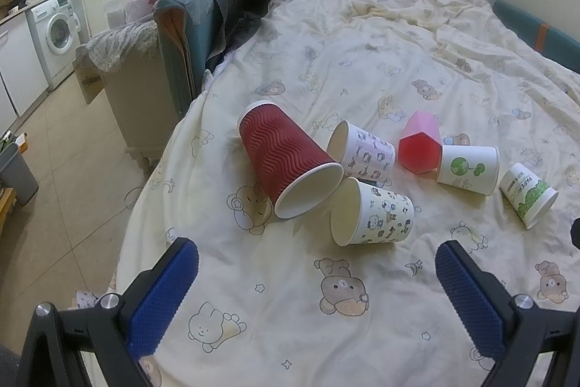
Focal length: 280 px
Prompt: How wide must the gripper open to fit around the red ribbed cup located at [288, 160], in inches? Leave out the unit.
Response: 3.0

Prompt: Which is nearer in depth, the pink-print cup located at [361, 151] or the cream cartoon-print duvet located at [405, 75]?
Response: pink-print cup

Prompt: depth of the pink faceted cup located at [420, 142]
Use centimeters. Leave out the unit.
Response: 36.6

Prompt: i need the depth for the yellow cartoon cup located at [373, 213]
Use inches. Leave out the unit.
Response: 10.2

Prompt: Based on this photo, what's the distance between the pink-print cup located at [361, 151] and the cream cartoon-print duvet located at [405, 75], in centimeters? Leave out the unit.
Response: 36.2

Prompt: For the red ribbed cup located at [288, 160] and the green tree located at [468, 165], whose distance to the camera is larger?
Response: green tree

